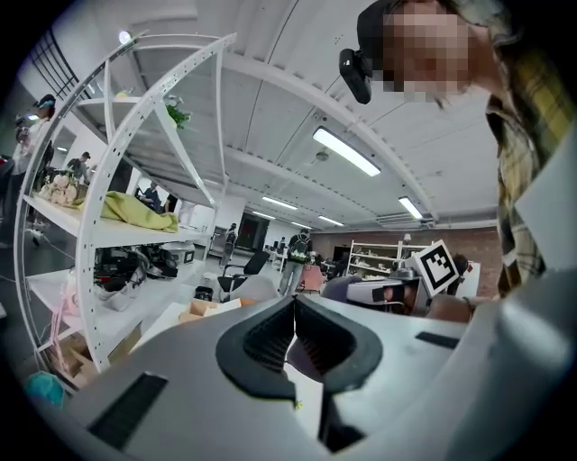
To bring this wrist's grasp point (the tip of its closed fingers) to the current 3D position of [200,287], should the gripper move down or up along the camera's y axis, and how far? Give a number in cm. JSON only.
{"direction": "down", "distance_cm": 75.5}

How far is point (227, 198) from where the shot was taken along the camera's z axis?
17.706 feet

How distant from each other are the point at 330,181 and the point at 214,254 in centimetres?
500.9

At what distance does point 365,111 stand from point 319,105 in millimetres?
626

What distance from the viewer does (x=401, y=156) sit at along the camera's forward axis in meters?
1.723

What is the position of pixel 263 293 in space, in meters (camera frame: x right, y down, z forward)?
(-0.255, 0.609, 1.202)

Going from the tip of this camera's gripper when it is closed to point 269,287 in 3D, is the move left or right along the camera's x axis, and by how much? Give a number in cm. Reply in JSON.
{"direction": "left", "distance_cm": 21.5}

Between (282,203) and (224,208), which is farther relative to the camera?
(224,208)

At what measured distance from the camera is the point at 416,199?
259.5cm

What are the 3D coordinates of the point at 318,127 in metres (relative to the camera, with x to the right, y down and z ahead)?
(0.339, -1.246, 1.413)

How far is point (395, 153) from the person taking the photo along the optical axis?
1726 millimetres

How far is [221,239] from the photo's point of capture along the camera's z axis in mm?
5184

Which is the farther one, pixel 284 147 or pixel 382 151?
pixel 284 147

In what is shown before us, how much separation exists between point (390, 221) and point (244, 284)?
15.432 ft

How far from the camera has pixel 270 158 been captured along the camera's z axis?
2855 mm

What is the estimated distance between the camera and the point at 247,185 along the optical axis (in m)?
4.577

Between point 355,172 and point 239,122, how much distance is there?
2.429 meters

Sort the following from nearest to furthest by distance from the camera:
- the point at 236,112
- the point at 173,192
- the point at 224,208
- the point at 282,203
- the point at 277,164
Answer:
the point at 173,192 < the point at 236,112 < the point at 277,164 < the point at 282,203 < the point at 224,208

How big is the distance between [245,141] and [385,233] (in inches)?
196.19

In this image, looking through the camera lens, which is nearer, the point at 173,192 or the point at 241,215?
the point at 173,192

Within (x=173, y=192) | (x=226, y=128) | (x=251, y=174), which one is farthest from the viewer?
(x=251, y=174)

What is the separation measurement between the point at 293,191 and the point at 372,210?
2.665 metres

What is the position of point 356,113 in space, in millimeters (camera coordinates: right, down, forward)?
(851, -1504, 1347)

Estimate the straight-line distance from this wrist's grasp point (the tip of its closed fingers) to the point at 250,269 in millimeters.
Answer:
2081

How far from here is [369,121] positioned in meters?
1.387

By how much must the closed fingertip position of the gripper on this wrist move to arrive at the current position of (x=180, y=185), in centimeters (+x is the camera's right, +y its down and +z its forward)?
(-101.3, -46.2, 90.6)

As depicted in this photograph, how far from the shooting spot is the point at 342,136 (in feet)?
5.896
